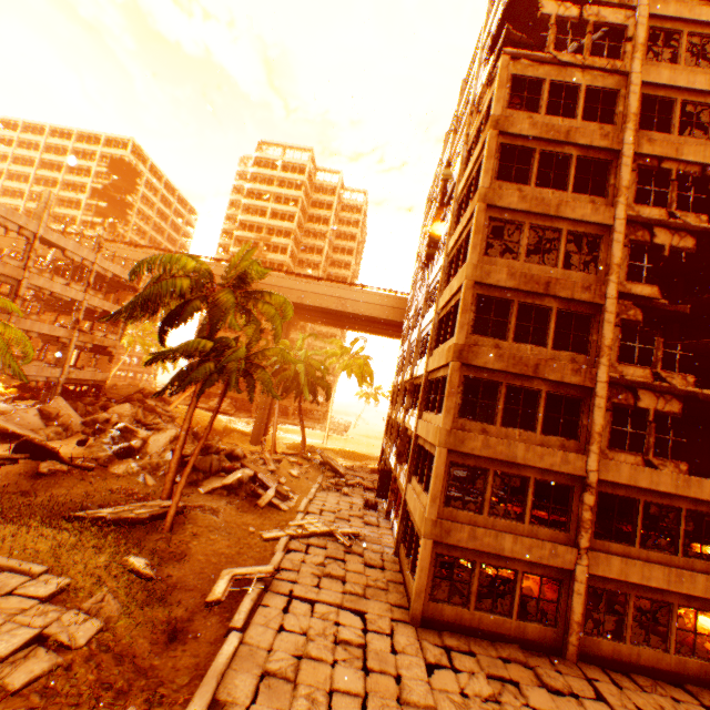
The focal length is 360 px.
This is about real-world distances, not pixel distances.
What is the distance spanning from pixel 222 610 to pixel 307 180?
6659 centimetres

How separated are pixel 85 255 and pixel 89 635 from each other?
2796 centimetres

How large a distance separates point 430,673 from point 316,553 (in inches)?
267

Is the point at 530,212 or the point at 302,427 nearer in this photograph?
the point at 530,212

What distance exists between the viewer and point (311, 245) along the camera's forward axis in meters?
66.2

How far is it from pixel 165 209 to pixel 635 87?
80060 millimetres

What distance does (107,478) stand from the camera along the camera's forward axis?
17.6 m

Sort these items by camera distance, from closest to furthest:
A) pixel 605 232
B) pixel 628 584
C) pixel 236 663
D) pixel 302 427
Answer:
pixel 236 663 → pixel 628 584 → pixel 605 232 → pixel 302 427

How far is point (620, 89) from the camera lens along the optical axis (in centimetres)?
1374

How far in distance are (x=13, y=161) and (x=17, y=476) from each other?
73460mm

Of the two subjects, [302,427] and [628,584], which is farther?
[302,427]

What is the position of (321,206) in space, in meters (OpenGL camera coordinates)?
(-6.40, 28.00, -67.12)

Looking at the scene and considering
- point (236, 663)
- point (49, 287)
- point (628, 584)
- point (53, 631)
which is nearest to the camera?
point (53, 631)

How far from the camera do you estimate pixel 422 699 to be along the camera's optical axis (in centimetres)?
841

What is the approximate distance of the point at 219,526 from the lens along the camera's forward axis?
615 inches

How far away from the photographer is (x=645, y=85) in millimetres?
13734

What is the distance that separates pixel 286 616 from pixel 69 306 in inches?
1383

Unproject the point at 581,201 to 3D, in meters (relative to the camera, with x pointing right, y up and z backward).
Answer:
(8.45, 5.72, -13.22)

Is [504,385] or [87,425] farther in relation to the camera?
[87,425]

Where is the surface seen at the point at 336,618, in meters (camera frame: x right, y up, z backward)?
(-0.57, -8.16, -10.99)

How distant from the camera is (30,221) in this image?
73.9 feet

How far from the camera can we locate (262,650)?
907 cm

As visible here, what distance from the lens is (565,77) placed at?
1386cm
